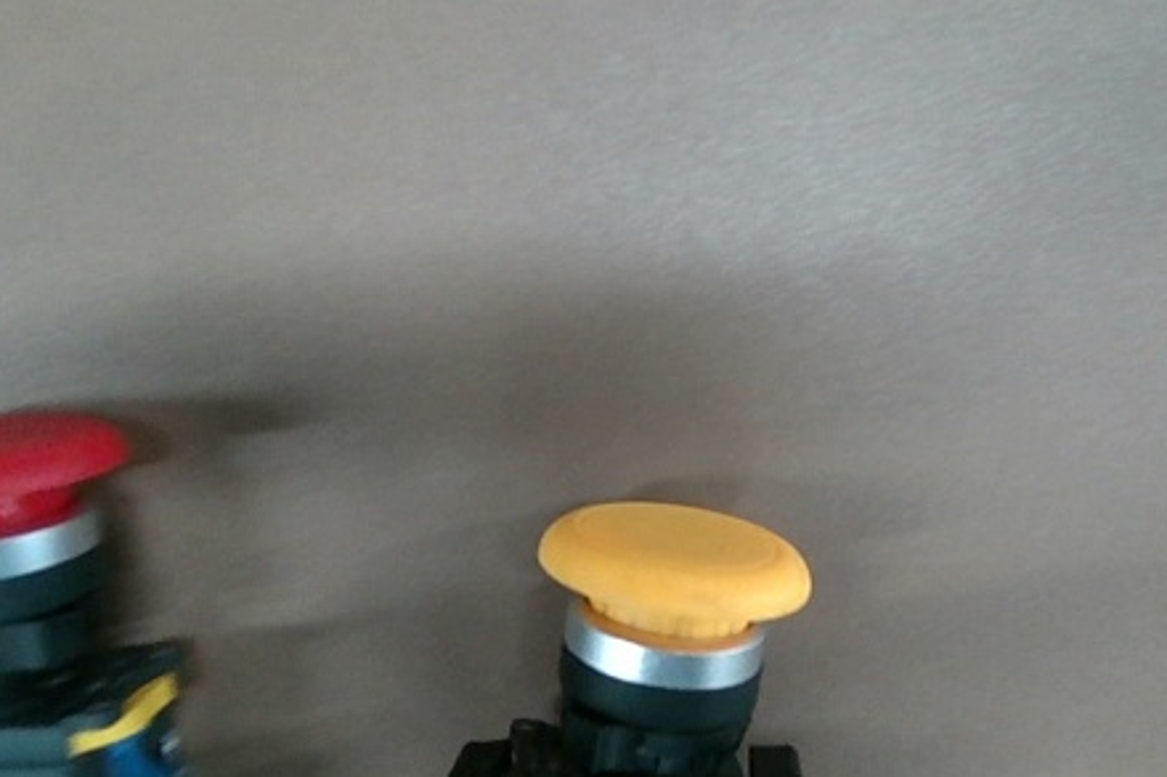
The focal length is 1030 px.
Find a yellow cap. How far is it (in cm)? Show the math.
Location: (693, 574)
Edges: (538, 552), (809, 591)
Apparent size = sqrt((809 - 538)^2 + (591 - 552)^2) = 274 px
Actual size: about 3.8 cm
Distance from the camera = focal length * actual size / apparent size = 1030 * 3.8 / 274 = 14.3 cm
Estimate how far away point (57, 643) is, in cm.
14.5
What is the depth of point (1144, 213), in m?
0.166
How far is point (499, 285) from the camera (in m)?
0.162
